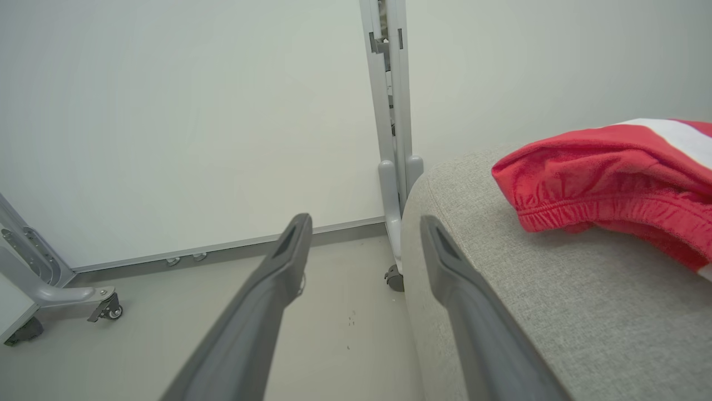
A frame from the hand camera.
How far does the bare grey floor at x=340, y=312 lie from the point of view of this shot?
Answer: The estimated depth of the bare grey floor at x=340, y=312 from the camera is 0.586 m.
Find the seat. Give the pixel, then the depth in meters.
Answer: x=528, y=289, 0.182 m
